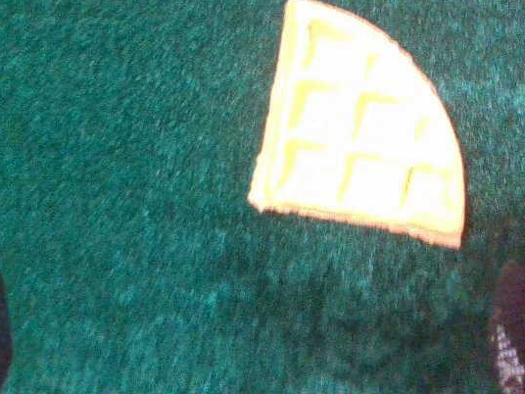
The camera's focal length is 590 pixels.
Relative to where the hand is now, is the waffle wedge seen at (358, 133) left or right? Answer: Pretty sure it's right.
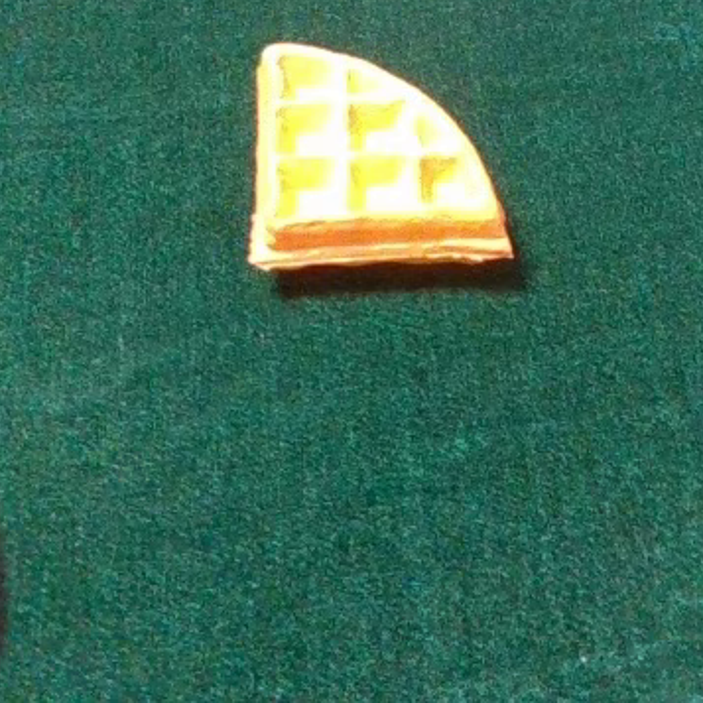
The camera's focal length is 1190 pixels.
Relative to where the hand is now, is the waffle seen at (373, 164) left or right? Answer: Pretty sure it's left.
